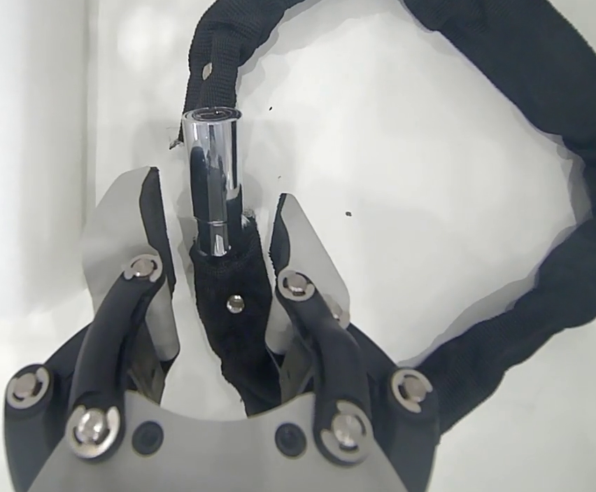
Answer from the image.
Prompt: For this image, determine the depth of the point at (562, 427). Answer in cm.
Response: 18.3

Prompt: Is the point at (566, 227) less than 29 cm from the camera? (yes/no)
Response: yes

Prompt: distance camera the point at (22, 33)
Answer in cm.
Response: 8.0

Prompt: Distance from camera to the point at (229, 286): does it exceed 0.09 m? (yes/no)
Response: yes

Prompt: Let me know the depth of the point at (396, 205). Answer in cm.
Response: 15.4

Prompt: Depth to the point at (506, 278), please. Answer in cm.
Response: 16.8

